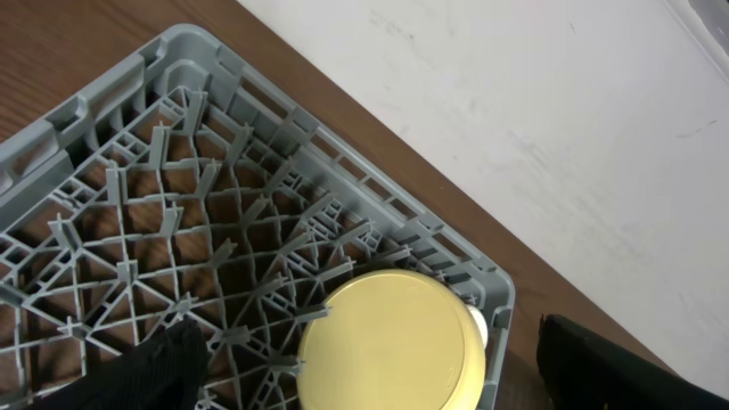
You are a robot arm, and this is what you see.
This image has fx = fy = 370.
From the fingertips, how far forward (along the gripper axis) is the yellow plate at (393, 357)? Tell me briefly.
16.8cm from the fingertips.
Q: in the gripper's frame, how should the end effector translate to align with the yellow plate? Tell me briefly.
2.4cm right and 19.7cm down, roughly.
